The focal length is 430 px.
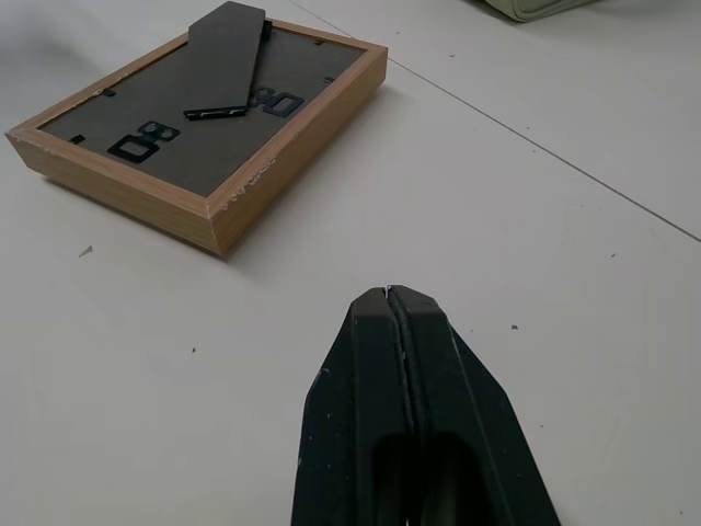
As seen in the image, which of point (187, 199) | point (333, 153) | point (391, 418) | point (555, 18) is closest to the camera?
point (391, 418)

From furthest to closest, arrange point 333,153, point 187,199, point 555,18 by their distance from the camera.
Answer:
point 555,18 → point 333,153 → point 187,199

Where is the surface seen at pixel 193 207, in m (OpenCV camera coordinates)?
(-0.061, -0.022, 0.174)

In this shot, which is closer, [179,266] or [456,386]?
[456,386]

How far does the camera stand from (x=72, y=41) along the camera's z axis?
31.9 cm

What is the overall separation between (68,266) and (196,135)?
82 millimetres

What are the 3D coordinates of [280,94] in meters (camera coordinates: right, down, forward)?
(-0.034, -0.089, 0.229)

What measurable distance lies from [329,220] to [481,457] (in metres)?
0.162

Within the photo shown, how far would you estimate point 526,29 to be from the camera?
0.353 metres

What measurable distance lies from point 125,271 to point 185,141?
66 millimetres

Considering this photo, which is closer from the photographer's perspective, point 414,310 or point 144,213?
point 414,310

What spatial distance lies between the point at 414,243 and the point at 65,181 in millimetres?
169

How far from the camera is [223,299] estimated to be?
0.581 ft

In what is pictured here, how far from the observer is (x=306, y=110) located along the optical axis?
0.220 meters

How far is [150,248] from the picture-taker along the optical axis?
0.193 meters

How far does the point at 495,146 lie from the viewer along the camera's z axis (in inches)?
9.85

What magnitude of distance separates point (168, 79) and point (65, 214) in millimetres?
92

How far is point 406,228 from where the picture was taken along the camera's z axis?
0.207 meters

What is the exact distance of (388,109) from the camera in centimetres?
27.3

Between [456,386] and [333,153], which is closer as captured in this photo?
[456,386]

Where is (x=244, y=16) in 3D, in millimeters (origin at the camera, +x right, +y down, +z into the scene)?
(-63, -155, 270)

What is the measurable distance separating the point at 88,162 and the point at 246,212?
0.074m

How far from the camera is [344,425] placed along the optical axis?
0.199ft
